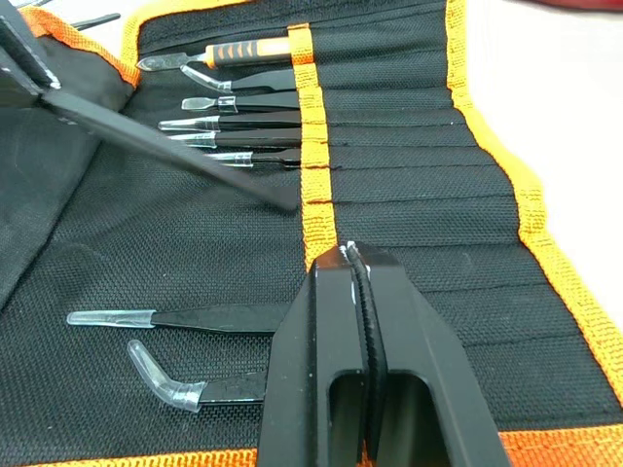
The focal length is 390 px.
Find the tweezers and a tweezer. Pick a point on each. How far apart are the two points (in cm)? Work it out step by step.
Tweezers: at (288, 119), depth ≈ 15.8 cm
Tweezer: at (277, 101), depth ≈ 16.7 cm
Difference in the image plane ≈ 1.2 cm
Depth difference = 16.7 − 15.8 = 0.9 cm
Straight-line distance = √(difference in the image plane² + depth difference²) = √(1.2² + 0.9²) = 1.5 cm
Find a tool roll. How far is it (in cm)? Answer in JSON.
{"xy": [109, 228], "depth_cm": 12.6}
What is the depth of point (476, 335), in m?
0.10
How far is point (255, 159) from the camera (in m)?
0.14
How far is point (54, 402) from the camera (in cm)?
8.8
